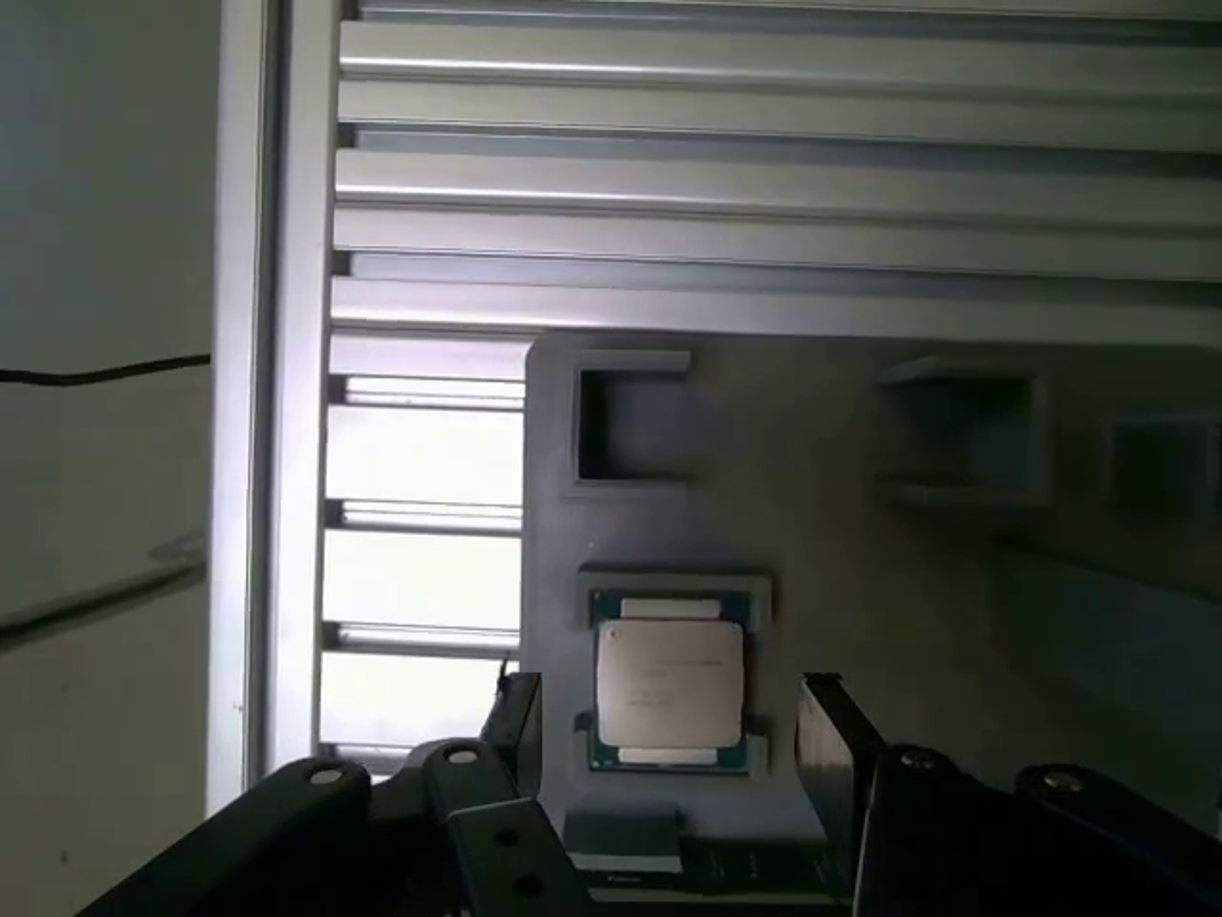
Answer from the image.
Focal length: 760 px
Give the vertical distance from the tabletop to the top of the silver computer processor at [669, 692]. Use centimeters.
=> 1.8 cm
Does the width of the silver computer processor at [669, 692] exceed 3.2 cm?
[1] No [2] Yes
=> 2
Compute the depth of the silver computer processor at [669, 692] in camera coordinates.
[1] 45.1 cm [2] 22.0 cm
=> 2
